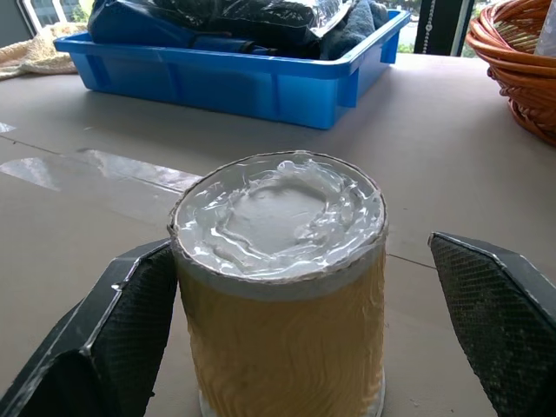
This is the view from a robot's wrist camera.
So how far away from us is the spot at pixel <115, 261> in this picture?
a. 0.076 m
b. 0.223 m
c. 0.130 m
a. 0.076 m
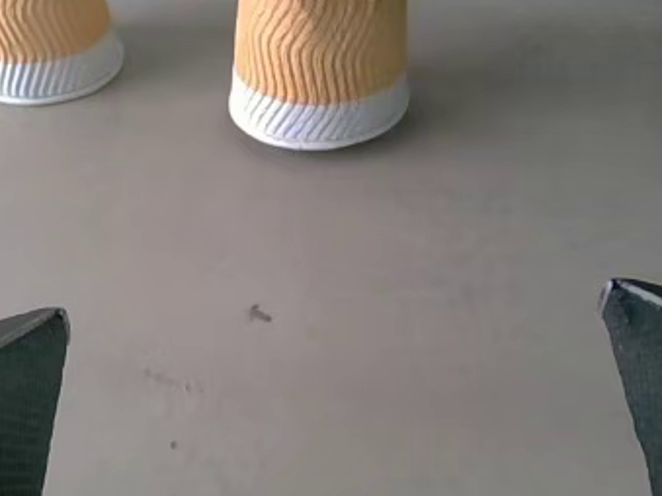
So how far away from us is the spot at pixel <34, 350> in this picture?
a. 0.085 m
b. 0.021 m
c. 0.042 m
a. 0.085 m
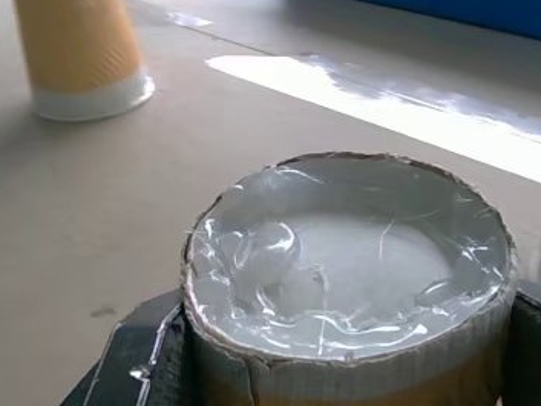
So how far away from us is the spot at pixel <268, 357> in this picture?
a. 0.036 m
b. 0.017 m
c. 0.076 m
c. 0.076 m
